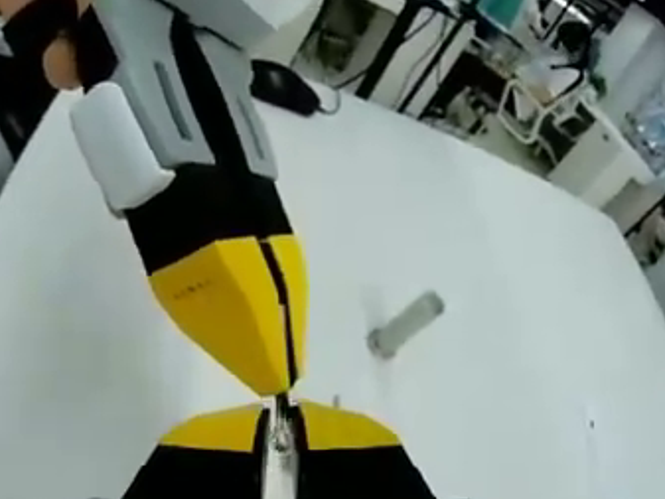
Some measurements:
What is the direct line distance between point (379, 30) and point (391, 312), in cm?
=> 214.5
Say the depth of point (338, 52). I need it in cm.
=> 248.2
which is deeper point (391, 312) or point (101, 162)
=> point (391, 312)
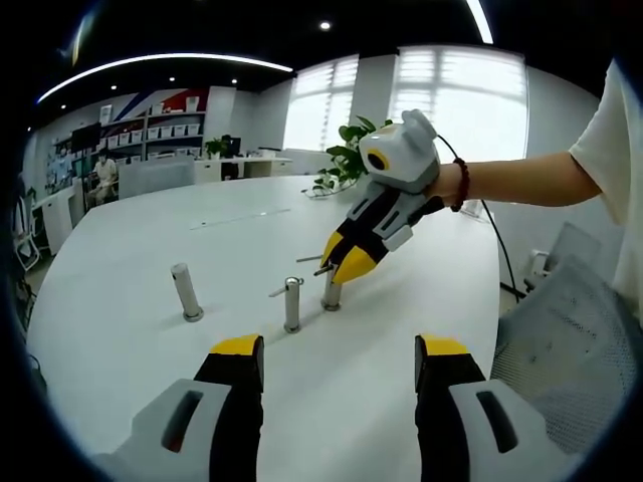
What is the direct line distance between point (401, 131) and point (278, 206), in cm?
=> 50.7
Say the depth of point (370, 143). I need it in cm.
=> 19.4
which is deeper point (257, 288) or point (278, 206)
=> point (278, 206)
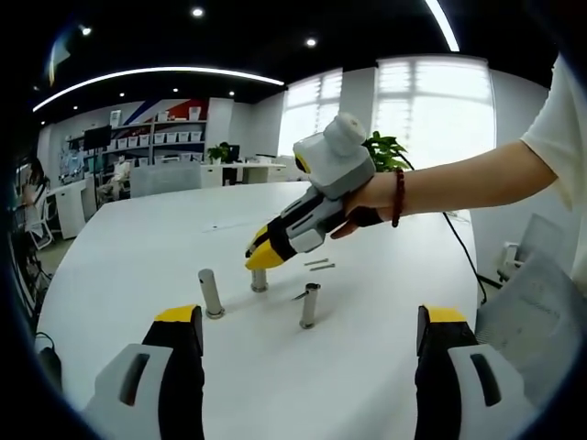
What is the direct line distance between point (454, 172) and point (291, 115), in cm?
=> 446.6
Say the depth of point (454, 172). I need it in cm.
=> 16.1
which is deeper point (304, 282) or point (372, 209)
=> point (304, 282)
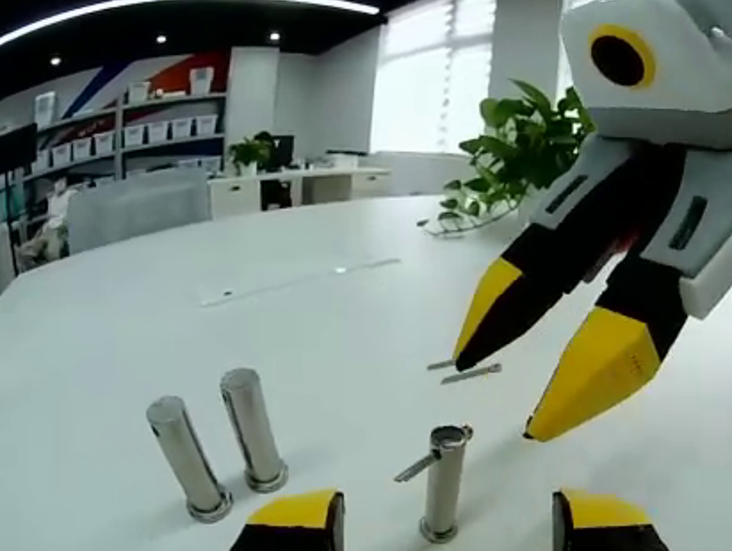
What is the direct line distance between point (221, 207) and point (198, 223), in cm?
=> 195.2
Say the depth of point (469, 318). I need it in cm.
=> 15.0
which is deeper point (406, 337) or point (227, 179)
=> point (227, 179)
